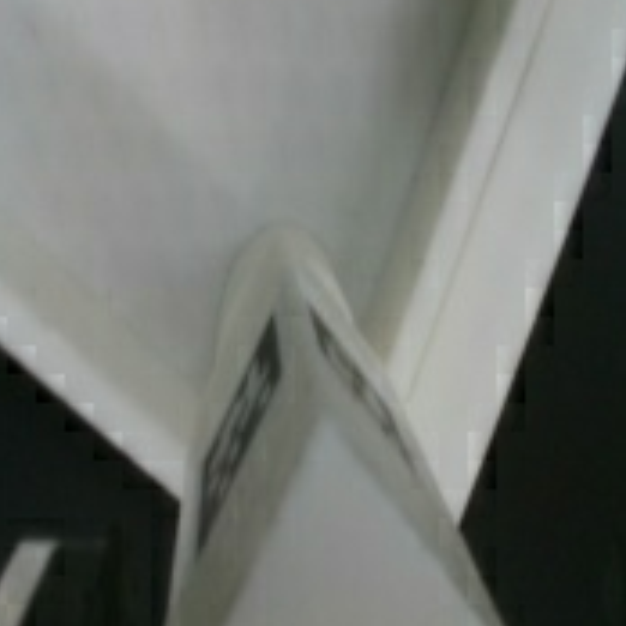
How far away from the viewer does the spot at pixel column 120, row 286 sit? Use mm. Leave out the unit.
150
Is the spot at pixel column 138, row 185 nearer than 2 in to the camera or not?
no
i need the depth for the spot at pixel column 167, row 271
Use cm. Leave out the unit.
15
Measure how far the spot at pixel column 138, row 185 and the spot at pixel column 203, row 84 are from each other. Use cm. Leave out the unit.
2
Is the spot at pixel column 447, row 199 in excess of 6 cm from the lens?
yes
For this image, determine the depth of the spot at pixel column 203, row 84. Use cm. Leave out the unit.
15
